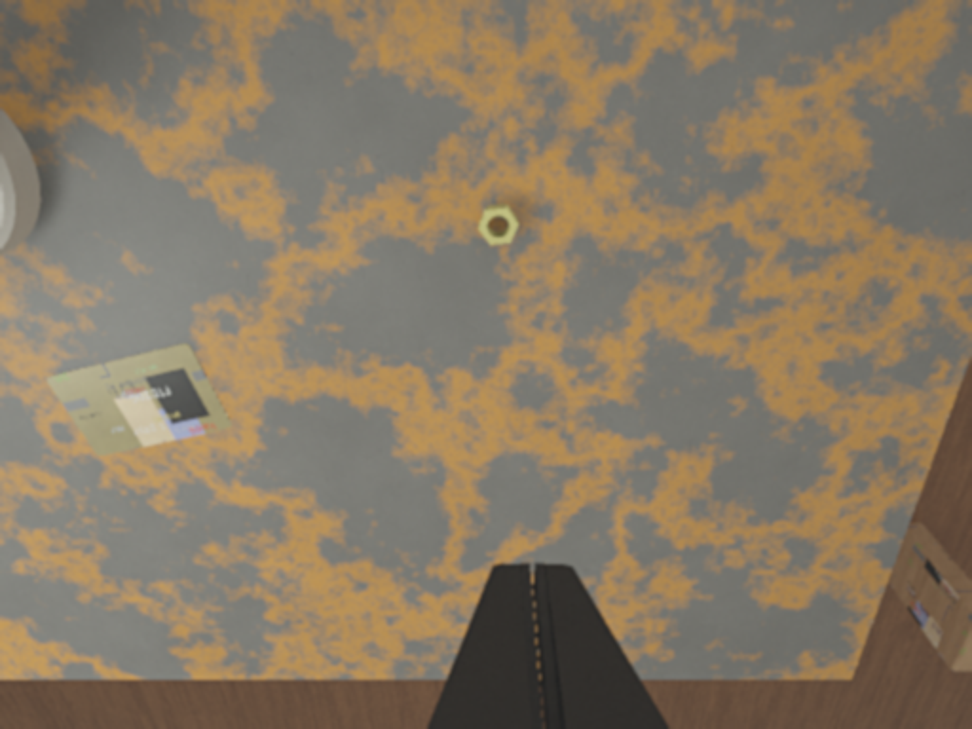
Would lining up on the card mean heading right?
No.
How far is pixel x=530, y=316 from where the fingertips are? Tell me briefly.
Pixel x=530, y=316 sits 0.202 m from the gripper's fingertips.
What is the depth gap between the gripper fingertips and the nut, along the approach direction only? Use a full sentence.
Measured along the approach axis, the fingertips are short of the nut by 0.194 m.
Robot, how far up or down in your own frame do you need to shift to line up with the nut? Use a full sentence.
In the gripper frame, the vertical correction needed to align with the nut is 0.010 m up.
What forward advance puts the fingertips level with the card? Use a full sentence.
Only counting the approach direction, the card is forward of the fingertip plane by 0.202 m.
